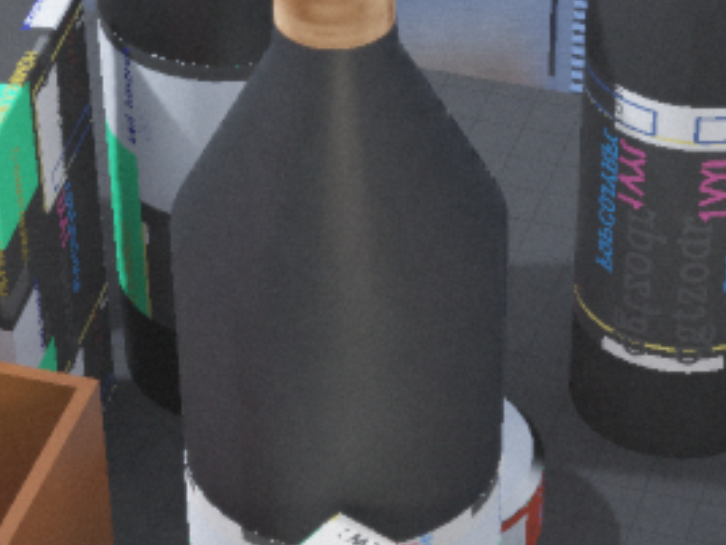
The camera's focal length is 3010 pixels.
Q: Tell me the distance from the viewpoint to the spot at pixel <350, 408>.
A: The spot at pixel <350, 408> sits about 76.5cm away.
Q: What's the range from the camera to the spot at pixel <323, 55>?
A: It's roughly 73.3cm from the lens.
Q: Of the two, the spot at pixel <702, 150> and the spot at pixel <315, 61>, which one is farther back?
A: Probably the spot at pixel <702, 150>.
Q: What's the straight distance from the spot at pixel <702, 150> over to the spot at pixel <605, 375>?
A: 10.9cm
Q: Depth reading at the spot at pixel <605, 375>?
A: About 104.5cm.
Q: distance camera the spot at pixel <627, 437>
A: Its depth is about 105.4cm.
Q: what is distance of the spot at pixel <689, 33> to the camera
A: Depth: 94.3cm.
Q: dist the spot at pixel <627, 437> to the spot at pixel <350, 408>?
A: Roughly 30.6cm in a straight line.
